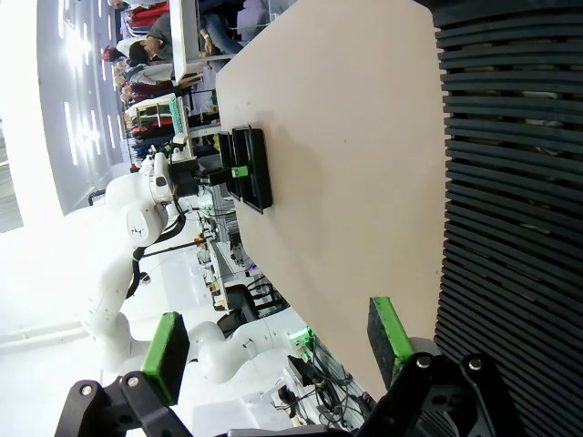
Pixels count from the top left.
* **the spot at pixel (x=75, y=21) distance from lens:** 4.5 meters
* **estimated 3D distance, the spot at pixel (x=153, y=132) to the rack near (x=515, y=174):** 4.3 meters
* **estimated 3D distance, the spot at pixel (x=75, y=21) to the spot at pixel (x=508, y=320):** 7.4 meters
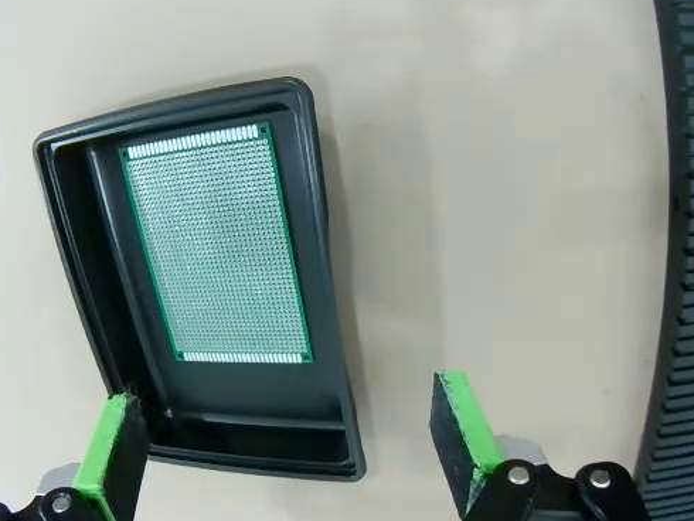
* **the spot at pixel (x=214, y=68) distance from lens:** 0.2 meters
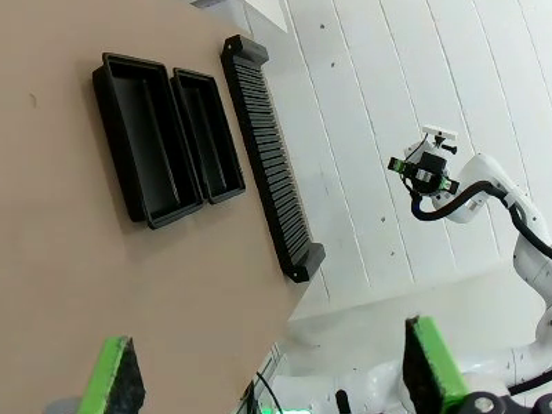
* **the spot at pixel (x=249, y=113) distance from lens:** 0.9 meters
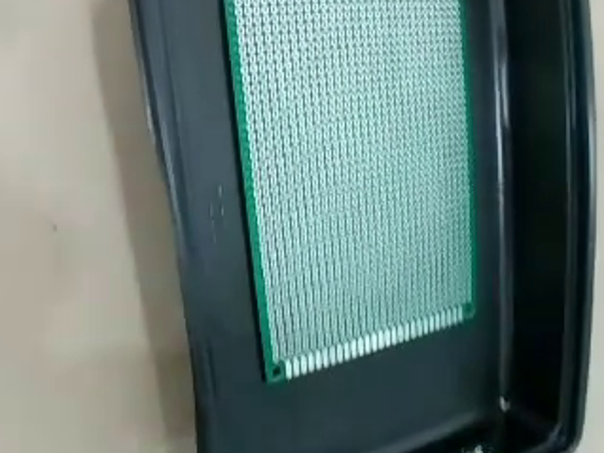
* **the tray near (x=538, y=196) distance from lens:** 0.2 meters
